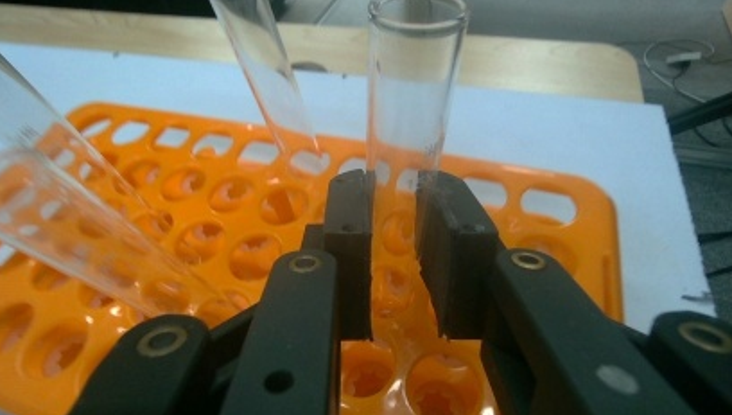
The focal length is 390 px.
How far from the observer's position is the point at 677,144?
3.743 ft

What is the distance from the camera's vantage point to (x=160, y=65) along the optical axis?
1.003 feet

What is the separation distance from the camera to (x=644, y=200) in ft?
0.62

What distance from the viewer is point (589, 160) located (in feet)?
0.68

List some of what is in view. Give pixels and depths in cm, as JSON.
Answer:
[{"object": "upright test tube", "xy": [415, 92], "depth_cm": 6.6}]

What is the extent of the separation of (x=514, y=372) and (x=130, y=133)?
0.609 ft

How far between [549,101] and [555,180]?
12.4 centimetres

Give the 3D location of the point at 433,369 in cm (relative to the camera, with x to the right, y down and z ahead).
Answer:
(1.8, 4.3, 10.4)

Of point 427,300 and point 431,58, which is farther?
point 427,300

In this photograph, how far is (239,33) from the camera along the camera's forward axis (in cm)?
11.0

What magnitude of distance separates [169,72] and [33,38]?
22.8 cm

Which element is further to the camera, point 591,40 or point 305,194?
point 591,40

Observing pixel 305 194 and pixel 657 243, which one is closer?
pixel 305 194

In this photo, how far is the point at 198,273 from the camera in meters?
0.13

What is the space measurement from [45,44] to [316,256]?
0.47 m

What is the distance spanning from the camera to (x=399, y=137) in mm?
72

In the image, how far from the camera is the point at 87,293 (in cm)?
12.8

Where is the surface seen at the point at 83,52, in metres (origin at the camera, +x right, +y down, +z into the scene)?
(-0.242, -0.132, 0.331)
